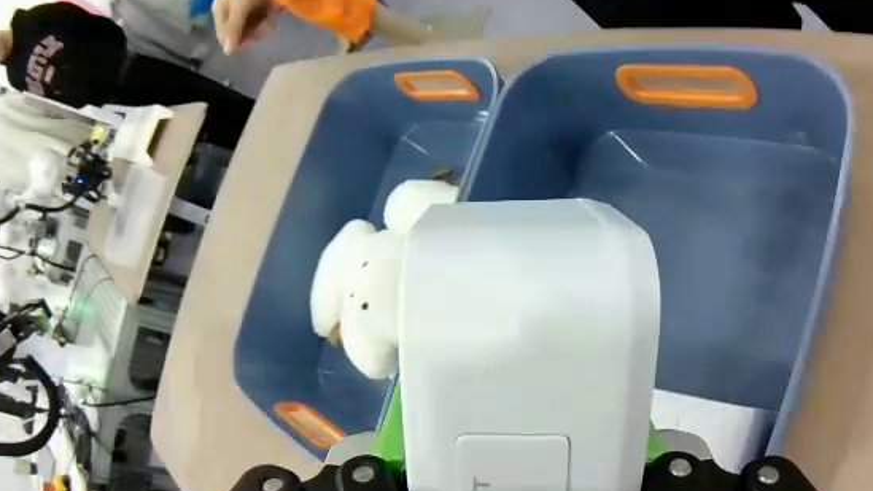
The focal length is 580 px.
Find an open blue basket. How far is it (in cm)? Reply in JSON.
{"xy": [813, 170], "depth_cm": 28.9}
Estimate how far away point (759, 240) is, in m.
0.30
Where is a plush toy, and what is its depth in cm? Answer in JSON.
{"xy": [355, 299], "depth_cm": 35.1}
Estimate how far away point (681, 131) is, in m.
0.34
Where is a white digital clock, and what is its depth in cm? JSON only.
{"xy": [530, 393], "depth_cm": 9.2}
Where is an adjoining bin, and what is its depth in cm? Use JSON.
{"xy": [306, 280], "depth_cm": 48.0}
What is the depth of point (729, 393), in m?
0.29
